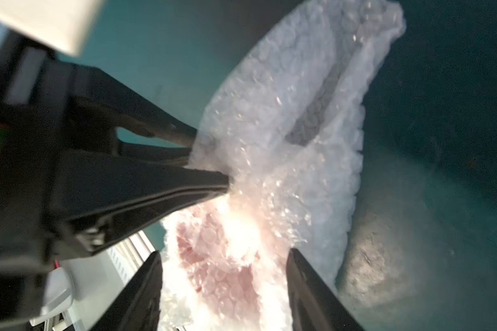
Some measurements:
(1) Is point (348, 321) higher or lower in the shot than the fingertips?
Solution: lower
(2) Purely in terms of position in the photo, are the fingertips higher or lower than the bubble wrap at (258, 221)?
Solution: lower
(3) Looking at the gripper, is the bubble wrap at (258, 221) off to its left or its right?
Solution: right
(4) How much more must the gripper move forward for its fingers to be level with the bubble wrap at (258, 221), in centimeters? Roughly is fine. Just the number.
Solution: 3
